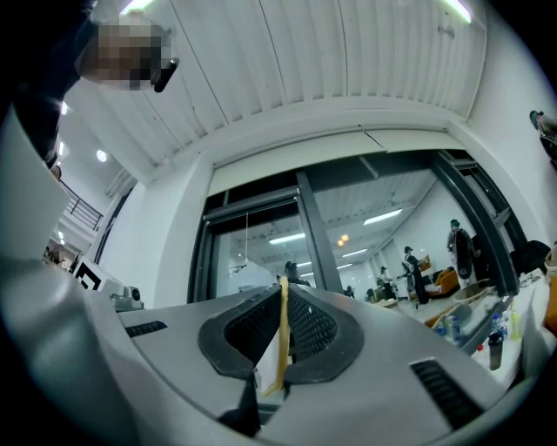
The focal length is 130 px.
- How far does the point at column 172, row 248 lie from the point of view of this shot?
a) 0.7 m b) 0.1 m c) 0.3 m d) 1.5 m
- a
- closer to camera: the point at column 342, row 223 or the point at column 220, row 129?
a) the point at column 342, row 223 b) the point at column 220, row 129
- b
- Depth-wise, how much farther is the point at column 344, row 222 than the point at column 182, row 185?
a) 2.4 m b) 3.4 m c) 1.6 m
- a
